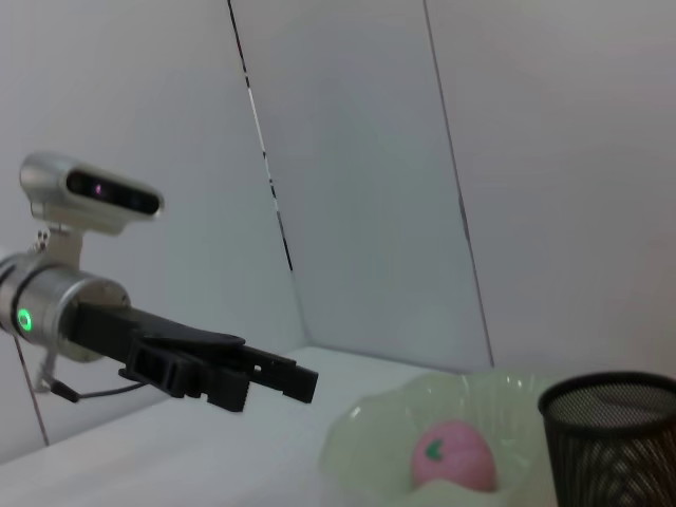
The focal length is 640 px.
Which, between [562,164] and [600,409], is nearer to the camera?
[600,409]

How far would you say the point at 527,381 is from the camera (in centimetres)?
56.0

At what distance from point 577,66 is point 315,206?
0.450 metres

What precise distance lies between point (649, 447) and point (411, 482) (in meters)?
0.213

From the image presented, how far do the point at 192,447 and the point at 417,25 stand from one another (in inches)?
20.33

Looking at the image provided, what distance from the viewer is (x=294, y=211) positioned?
3.132ft

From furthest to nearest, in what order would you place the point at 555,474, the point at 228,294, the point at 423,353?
1. the point at 228,294
2. the point at 423,353
3. the point at 555,474

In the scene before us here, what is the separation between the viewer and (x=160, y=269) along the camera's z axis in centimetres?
90.5

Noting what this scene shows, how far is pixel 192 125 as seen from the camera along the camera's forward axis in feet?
3.033

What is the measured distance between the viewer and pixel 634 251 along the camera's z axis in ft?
1.745

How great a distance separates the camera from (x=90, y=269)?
2.811 feet

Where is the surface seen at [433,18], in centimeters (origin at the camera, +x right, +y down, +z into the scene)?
(8.8, -23.4, 63.8)

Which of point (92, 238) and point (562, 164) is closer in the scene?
point (562, 164)

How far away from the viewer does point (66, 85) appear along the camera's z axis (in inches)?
32.81

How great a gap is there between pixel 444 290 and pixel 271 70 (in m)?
0.406

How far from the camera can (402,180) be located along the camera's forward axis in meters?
0.740

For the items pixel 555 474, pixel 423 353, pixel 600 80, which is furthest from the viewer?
pixel 423 353

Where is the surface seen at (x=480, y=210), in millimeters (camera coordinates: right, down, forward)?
(138, -46, 656)

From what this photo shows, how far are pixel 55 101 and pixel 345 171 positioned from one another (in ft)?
1.253

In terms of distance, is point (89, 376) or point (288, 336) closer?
point (89, 376)

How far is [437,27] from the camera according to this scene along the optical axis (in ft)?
2.090

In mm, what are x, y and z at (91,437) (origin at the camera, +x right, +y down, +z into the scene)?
(-325, 234, 828)

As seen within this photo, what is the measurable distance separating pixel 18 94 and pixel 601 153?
68.5cm
